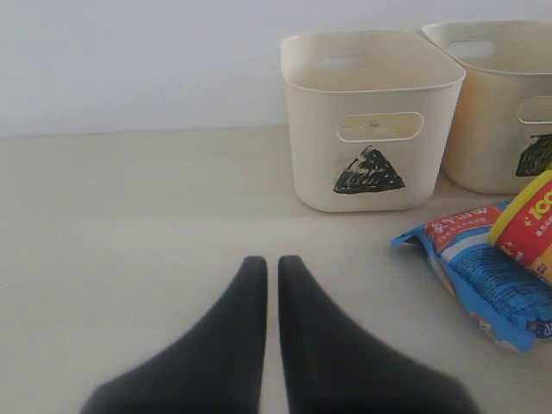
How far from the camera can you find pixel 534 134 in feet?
1.392

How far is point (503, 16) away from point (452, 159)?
25.8cm

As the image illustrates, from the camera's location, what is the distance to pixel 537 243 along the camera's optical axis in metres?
0.283

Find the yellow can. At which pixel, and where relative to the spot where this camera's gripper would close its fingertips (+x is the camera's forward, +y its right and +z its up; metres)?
(530, 224), offset (0.166, 0.169, 0.007)

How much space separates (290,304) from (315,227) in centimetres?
36.4

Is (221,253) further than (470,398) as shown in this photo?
Yes

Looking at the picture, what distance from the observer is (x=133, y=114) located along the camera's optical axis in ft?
2.193

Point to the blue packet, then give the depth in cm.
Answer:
[483,276], 31.1 cm

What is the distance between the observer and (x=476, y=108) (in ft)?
1.412

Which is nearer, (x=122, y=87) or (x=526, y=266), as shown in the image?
(x=526, y=266)

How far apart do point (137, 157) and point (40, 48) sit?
0.687 ft

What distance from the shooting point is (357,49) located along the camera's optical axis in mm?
595

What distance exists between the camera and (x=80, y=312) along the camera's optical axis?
358mm

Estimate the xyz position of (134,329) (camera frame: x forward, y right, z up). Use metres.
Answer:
(0.340, -0.112, -0.113)

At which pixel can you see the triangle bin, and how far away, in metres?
[371, 129], 0.491 metres

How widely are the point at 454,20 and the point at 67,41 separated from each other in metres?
0.542

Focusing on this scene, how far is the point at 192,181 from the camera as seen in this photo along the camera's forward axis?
53.7 cm

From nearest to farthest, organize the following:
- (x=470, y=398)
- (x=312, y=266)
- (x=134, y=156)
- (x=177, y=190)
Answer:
(x=470, y=398), (x=312, y=266), (x=177, y=190), (x=134, y=156)

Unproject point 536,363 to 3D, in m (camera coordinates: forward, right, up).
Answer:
(0.303, 0.186, -0.124)

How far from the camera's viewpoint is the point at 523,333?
283mm
